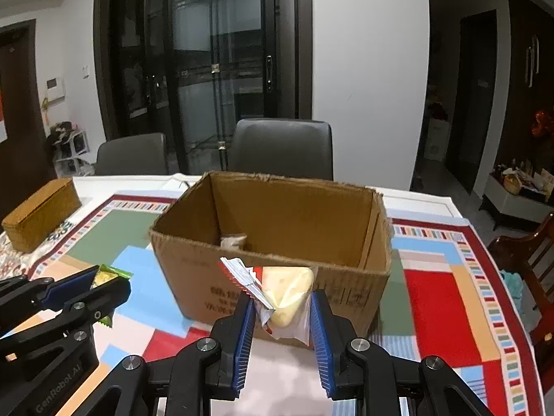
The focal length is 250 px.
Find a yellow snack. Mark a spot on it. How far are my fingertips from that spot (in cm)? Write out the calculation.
Where the fingertips would meet: pixel (284, 298), depth ≈ 12.9 cm
Yellow snack: pixel (286, 285), depth ≈ 12.0 cm
Forward = object depth - fingertip depth = 12.0 - 12.9 = -0.9 cm
Right of the fingertips ≈ 0.1 cm
Down from the fingertips ≈ -0.9 cm
Straight-line distance = √(forward² + right² + down²) = √((-0.9)² + 0.1² + (-0.9)²) = 1.3 cm
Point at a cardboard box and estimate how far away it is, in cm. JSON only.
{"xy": [334, 228], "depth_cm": 34.2}
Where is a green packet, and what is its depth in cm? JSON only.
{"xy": [105, 272], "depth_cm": 14.5}
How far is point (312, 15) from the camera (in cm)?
91.8
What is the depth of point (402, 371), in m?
0.06
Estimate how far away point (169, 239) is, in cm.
22.5
